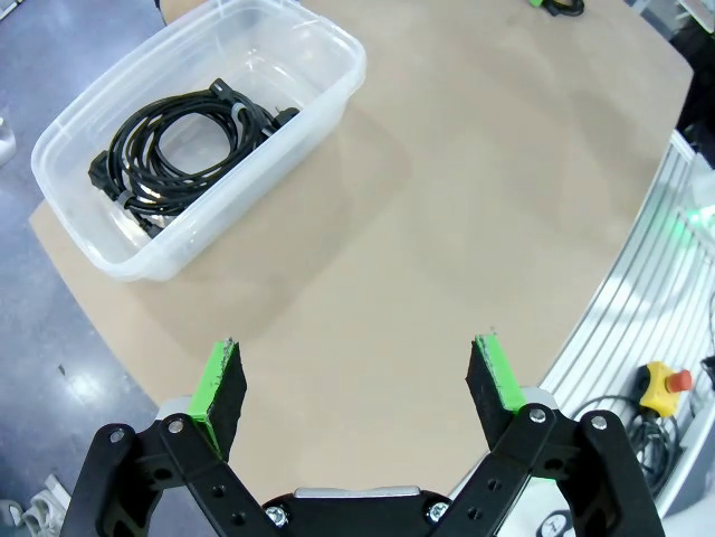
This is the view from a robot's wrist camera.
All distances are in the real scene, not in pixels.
Query: Straight-line distance, the spot at pixel <63, 502> to the spot at pixel <121, 276>?
Result: ~139 cm
Query: Can you see whether the spot at pixel <63, 502> or the spot at pixel <121, 276> is farther from the camera?
Result: The spot at pixel <63, 502>, I'd say.
Query: Which would the camera see as farther away: the spot at pixel <59, 162> or the spot at pixel <569, 297>?
Result: Probably the spot at pixel <569, 297>.
Query: depth from camera for the spot at pixel <469, 341>
Result: 43 cm, roughly.
Query: Depth to the spot at pixel <164, 298>, please.
Result: I'd say 40 cm.
Query: i need the depth for the spot at pixel <522, 329>
Result: Close to 44 cm.
